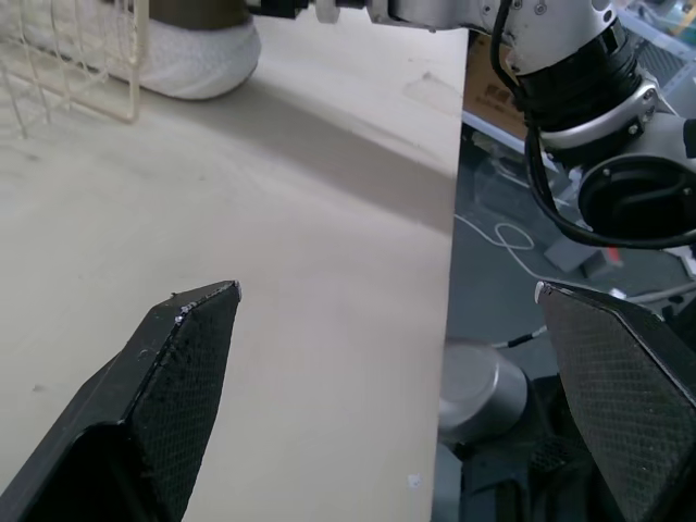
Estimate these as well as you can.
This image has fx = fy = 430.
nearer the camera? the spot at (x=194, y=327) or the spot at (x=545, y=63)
The spot at (x=194, y=327).
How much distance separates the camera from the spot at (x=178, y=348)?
7.0 centimetres.
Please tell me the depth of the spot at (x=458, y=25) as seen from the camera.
24.3 centimetres.
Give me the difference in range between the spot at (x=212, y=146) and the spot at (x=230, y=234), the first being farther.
3.3 centimetres.
